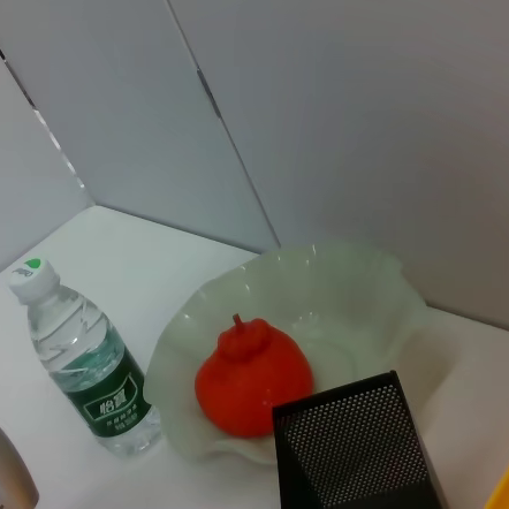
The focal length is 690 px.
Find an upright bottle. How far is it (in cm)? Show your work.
Position in the image: (88, 371)
Endpoints: (51, 379), (118, 333)
Size in the image = sqrt((118 - 51)^2 + (379 - 333)^2) = 81 px
Physical size: about 5.8 cm
Depth = focal length * physical size / size in the image = 690 * 5.8 / 81 = 49.4 cm
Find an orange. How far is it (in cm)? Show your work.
Position in the image: (252, 378)
Endpoints: (223, 431), (285, 333)
Size in the image = sqrt((285 - 223)^2 + (431 - 333)^2) = 116 px
Physical size: about 8.4 cm
Depth = focal length * physical size / size in the image = 690 * 8.4 / 116 = 50.0 cm
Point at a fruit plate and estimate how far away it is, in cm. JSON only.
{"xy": [359, 291], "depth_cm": 55.4}
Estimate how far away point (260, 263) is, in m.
0.605
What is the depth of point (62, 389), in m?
0.526
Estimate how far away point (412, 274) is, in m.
0.547
